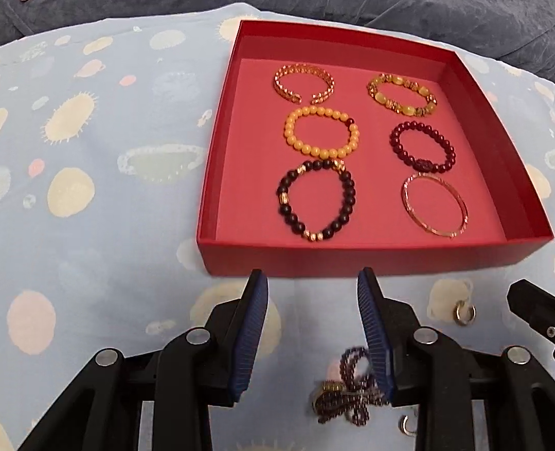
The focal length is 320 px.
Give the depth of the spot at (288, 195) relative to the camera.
22.9 cm
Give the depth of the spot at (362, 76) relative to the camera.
31.0 cm
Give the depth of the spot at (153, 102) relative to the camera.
27.0 cm
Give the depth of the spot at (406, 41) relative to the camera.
27.9 cm
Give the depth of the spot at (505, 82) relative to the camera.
35.9 cm
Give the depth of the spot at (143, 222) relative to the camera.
21.1 cm
